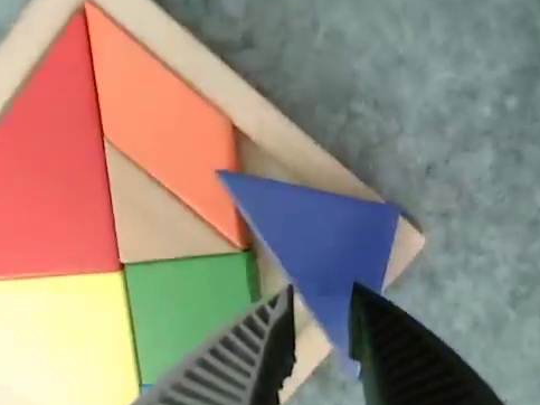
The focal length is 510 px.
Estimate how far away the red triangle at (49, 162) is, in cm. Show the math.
Real size ≈ 5.4 cm
Edges: (42, 59), (57, 274)
Size in pixels = √((57 - 42)² + (274 - 59)²) = 216 px
Depth = focal length × real size / size in pixels = 510 × 5.4 / 216 = 12.8 cm
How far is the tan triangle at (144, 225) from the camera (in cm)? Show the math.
Real size ≈ 2.2 cm
Edges: (119, 257), (171, 194)
Size in pixels = √((171 - 119)² + (257 - 194)²) = 82 px
Depth = focal length × real size / size in pixels = 510 × 2.2 / 82 = 13.7 cm
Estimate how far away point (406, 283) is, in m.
0.134
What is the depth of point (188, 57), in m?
0.119
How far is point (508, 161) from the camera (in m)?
0.126
